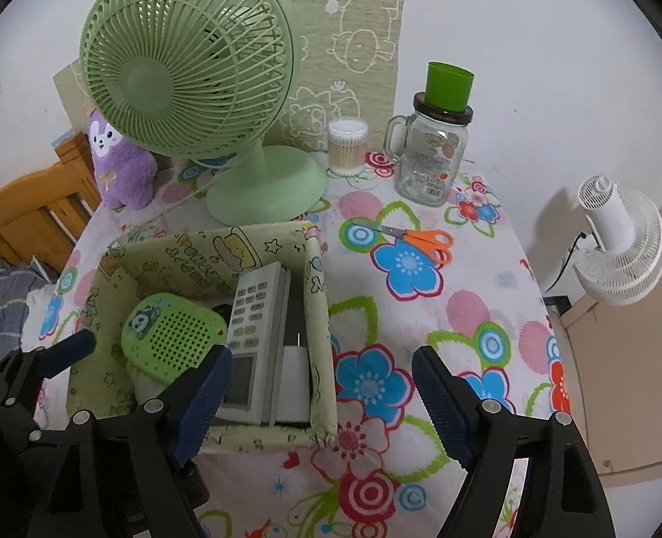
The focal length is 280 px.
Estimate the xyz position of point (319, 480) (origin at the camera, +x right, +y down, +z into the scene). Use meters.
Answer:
(-0.008, 0.176, 0.180)

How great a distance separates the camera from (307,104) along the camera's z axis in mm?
378

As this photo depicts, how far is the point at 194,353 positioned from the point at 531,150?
25.53 inches

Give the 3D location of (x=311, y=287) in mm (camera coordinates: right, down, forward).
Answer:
(-13, 12, 176)

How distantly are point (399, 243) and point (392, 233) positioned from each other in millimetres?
17

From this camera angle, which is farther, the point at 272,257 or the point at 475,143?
the point at 475,143

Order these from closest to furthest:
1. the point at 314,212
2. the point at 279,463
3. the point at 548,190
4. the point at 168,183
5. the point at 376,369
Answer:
1. the point at 279,463
2. the point at 376,369
3. the point at 314,212
4. the point at 168,183
5. the point at 548,190

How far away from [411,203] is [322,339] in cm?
27.2

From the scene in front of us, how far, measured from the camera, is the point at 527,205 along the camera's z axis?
1.792ft

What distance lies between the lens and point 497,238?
1.086 feet

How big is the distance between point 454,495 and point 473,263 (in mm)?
258

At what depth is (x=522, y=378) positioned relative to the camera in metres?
0.223

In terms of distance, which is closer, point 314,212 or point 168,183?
point 314,212

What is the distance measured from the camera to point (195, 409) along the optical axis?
0.073 metres

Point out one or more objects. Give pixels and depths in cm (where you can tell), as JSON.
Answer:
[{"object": "green fan", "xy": [189, 63], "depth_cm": 13.4}, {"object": "flowered table", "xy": [467, 292], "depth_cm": 28.3}, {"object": "glass jar", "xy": [431, 158]}]

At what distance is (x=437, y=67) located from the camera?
22.3 centimetres

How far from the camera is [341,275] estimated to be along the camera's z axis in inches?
11.68

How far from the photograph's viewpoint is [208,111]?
17.5cm
